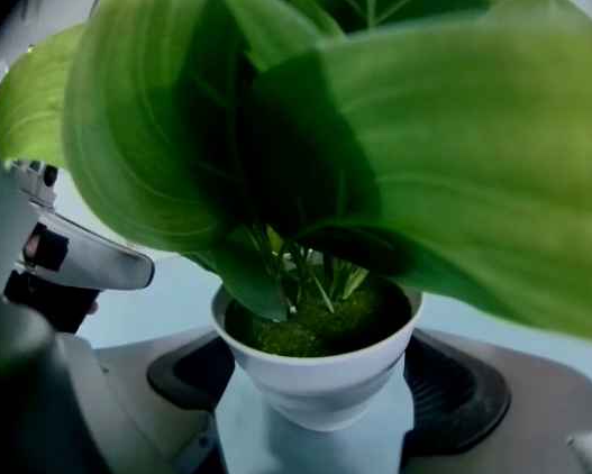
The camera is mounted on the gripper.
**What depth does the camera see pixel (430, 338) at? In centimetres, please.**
About 6.9 centimetres from the camera.

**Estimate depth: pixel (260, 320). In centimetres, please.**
Approximately 10.0 centimetres.

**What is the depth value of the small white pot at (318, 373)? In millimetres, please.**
Roughly 56 millimetres from the viewpoint.

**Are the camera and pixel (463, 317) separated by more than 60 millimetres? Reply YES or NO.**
YES

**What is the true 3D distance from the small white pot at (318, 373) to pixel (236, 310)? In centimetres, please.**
Estimated: 6.9 centimetres.

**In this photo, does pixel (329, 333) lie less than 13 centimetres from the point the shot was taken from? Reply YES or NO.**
YES

